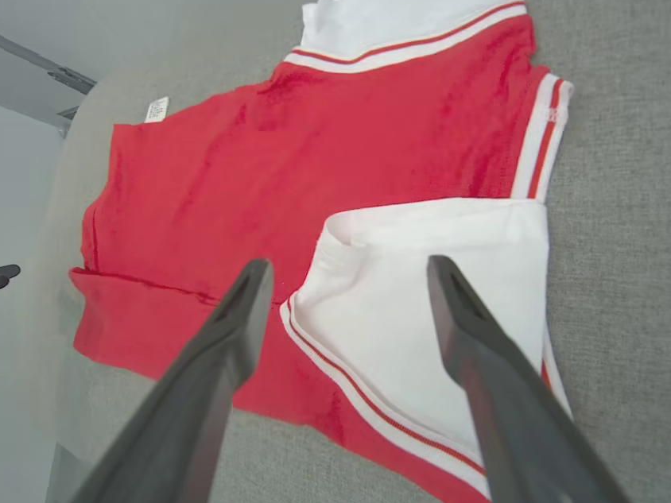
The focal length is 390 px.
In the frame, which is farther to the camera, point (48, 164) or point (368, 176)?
point (48, 164)

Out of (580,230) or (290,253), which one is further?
(290,253)

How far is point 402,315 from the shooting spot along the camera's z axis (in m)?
0.206

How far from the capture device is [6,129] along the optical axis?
875 mm

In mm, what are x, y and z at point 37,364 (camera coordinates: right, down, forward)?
(-380, 144, 494)

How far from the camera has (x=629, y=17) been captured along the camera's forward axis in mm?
186

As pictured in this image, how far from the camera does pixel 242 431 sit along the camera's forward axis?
0.274 meters

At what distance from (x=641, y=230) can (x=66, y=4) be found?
1.135 metres

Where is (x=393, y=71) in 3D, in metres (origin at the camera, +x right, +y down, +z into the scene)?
(0.038, -0.118, 0.252)

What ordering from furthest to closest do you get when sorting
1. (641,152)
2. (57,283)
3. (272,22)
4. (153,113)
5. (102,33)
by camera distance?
(102,33) → (57,283) → (153,113) → (272,22) → (641,152)

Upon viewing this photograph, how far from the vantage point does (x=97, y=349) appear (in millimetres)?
380

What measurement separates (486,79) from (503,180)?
0.203 ft

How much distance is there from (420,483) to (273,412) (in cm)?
10.2

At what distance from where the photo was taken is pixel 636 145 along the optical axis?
0.173 m

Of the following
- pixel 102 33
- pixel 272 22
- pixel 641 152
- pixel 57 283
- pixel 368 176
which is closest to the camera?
pixel 641 152

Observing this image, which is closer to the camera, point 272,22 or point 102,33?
point 272,22

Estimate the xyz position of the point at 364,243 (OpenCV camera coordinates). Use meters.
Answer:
(0.017, -0.004, 0.222)

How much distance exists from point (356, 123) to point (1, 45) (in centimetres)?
128.9

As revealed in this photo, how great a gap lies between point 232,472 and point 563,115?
0.300 meters

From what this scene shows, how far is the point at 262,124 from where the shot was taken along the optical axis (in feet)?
1.005

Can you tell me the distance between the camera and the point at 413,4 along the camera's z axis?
0.261 metres

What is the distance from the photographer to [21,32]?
3.168 feet

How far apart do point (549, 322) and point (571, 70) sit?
0.129 m
